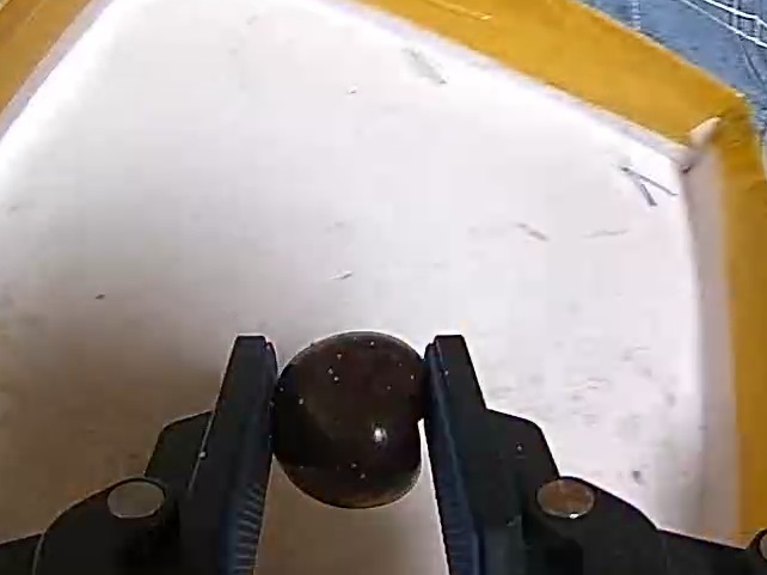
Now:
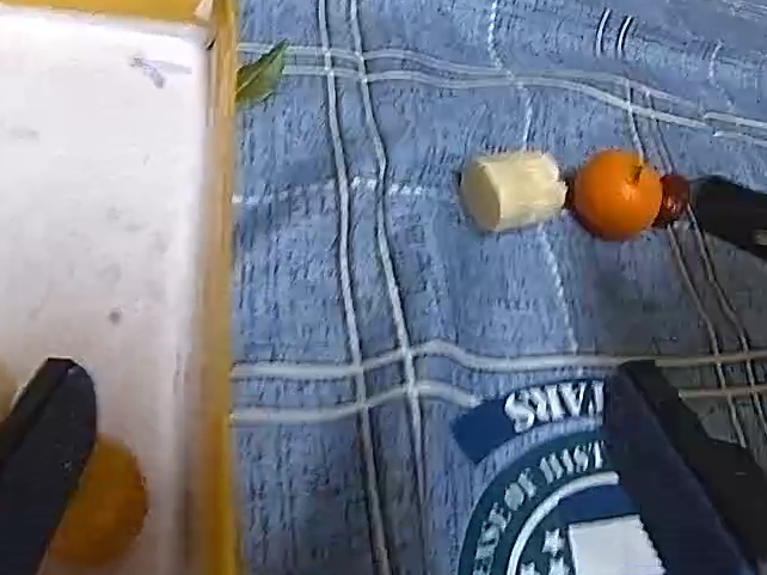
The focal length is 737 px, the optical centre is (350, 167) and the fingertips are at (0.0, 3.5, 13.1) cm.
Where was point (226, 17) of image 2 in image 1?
[747, 160]
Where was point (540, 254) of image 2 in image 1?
out of view
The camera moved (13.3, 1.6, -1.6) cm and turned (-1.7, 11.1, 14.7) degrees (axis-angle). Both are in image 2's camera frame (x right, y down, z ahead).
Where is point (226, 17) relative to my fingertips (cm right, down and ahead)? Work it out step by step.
Match in image 1: (747, 160)
Lens distortion: too large to triangulate
Depth ≈ 26.9 cm
Right of the camera = (x - centre x) · depth / focal length = (226 - 350) · 26.9 / 737 = -4.5 cm
Down from the camera = (y - centre y) · depth / focal length = (17 - 167) · 26.9 / 737 = -5.5 cm
Offset = (right, down, depth) - fingertips = (-4.5, -5.5, 26.9) - (0.0, 3.5, 13.1) = (-4.5, -9.0, 13.8) cm
Between the fingers? no
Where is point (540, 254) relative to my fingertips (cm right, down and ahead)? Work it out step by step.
Match in image 1: out of view, so can't triangulate
Depth ≈ 27.6 cm
Right of the camera ≈ 7.3 cm
Down from the camera ≈ 3.4 cm
Offset = (right, down, depth) - fingertips = (7.3, 3.4, 27.6) - (0.0, 3.5, 13.1) = (7.3, -0.1, 14.5) cm
Between the fingers? no
